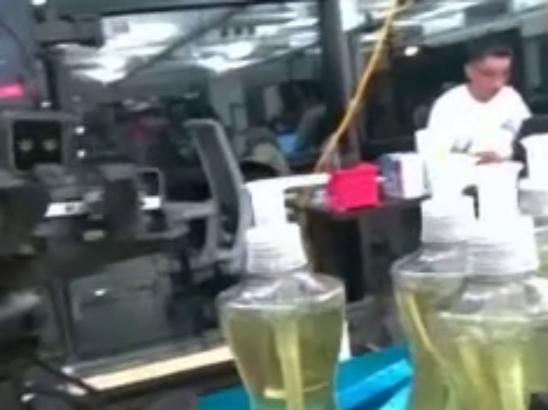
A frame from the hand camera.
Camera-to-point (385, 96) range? 153.6 inches
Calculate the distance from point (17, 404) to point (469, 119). 97.9 inches
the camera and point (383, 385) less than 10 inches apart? No
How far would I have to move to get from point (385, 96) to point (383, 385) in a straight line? 136.5 inches
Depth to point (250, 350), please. 13.9 inches
